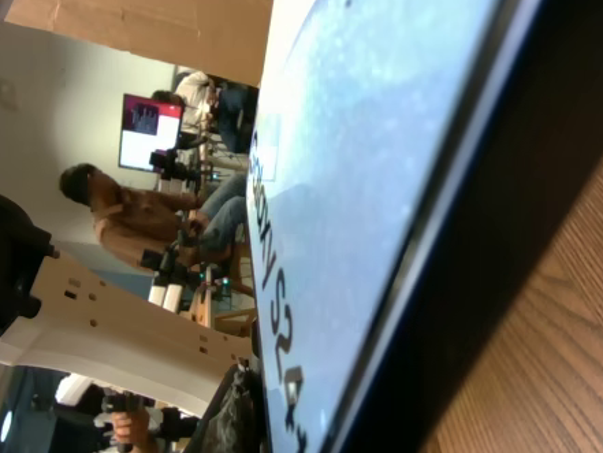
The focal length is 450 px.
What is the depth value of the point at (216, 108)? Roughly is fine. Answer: 3.51 meters
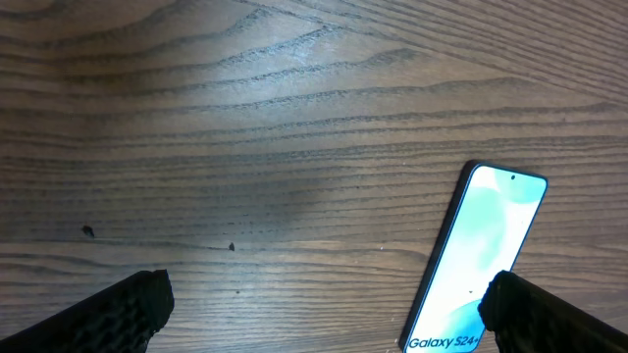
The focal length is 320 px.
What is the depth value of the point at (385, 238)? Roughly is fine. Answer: 0.21 meters
